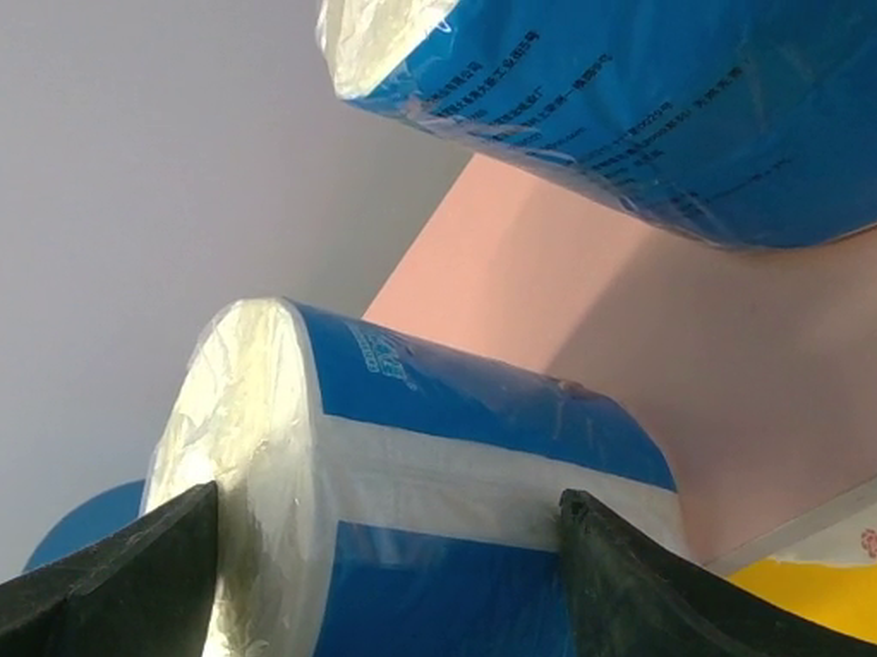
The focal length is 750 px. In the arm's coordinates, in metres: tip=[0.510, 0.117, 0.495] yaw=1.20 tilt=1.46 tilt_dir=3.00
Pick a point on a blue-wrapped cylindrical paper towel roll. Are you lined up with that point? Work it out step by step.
Blue-wrapped cylindrical paper towel roll: pixel (392, 452)
Spot straight below the gripper: (389, 500)
Gap right in the picture ≈ 0.018 m
Gap up in the picture ≈ 0.003 m
Picture right, in the arm's axes = (cos(yaw), sin(yaw)) = (cos(1.20), sin(1.20)) = (0.362, 0.932)
Picture up, in the arm's axes = (-sin(yaw), cos(yaw)) = (-0.932, 0.362)
Move = gap right · picture right + gap up · picture up = 0.018 · (0.362, 0.932) + 0.003 · (-0.932, 0.362) = (0.004, 0.018) m
Target = tip + move = (0.510, 0.117) + (0.004, 0.018) = (0.514, 0.135) m
Distance to move = √(0.004² + 0.018²) = 0.018 m
Lined up (within 0.02 m)? 0.018 < 0.02, so yes
